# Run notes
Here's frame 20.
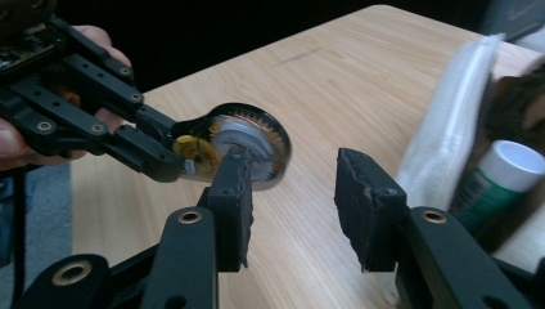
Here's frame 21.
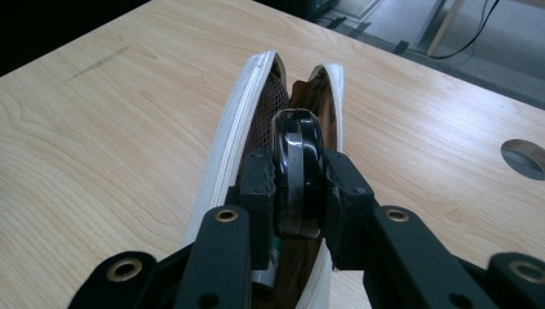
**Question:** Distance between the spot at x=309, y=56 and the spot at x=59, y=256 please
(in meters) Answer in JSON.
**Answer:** {"estimate_m": 0.34}

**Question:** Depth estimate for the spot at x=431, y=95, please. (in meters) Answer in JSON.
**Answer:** {"estimate_m": 0.33}

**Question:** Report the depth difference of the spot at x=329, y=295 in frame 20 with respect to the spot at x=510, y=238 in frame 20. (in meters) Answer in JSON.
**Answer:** {"estimate_m": 0.08}

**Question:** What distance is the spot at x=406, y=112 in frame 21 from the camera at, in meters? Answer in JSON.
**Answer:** {"estimate_m": 0.31}

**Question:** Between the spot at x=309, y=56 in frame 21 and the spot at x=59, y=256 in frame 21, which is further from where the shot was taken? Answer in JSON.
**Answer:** {"estimate": "spot at x=309, y=56 in frame 21"}

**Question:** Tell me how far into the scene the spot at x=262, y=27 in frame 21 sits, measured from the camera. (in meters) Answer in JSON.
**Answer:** {"estimate_m": 0.41}

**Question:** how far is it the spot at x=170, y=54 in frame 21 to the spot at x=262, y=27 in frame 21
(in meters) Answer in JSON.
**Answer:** {"estimate_m": 0.14}

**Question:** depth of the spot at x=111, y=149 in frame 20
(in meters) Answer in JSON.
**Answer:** {"estimate_m": 0.15}

